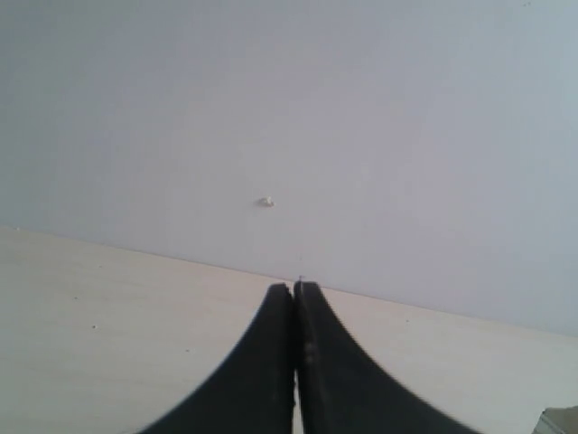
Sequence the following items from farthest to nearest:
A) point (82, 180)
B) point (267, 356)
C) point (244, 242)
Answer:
point (244, 242)
point (82, 180)
point (267, 356)

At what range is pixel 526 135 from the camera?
0.754m

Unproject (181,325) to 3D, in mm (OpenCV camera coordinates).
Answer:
(-130, 156, 544)

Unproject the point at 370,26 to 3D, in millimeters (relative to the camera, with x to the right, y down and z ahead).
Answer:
(121, -248, 652)

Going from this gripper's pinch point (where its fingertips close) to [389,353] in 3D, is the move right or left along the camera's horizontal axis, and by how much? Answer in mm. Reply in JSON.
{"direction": "right", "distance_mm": 143}

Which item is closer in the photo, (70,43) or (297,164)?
(70,43)

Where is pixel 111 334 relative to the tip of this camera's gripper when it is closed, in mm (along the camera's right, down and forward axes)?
(-193, 118, 368)

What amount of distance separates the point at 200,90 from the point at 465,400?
54.9cm

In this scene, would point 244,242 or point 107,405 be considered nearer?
point 107,405

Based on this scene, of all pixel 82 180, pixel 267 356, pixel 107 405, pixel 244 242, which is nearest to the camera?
pixel 267 356

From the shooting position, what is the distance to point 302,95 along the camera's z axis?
0.667 meters

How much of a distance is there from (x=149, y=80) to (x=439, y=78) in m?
0.435

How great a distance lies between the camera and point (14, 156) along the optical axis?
0.627m

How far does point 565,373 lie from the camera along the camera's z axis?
751 mm

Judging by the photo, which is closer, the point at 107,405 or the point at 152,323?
the point at 107,405

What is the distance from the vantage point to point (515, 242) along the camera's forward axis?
32.43 inches

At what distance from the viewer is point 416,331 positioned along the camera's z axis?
0.729 meters

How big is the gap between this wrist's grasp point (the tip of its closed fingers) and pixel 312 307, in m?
0.021

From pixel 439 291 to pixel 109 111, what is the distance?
64.0 cm

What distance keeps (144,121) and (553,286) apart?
80.9 centimetres

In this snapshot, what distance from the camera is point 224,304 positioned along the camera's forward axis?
623 mm

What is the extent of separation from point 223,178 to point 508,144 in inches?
18.90

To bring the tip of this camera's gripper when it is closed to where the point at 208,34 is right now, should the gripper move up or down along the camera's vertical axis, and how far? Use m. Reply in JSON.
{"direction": "up", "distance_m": 0.255}

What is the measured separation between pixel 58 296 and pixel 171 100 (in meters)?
0.295

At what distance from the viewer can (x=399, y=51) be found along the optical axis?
2.201 feet

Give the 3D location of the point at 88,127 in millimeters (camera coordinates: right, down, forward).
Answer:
(-281, -97, 631)

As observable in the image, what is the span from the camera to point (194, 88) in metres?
0.637
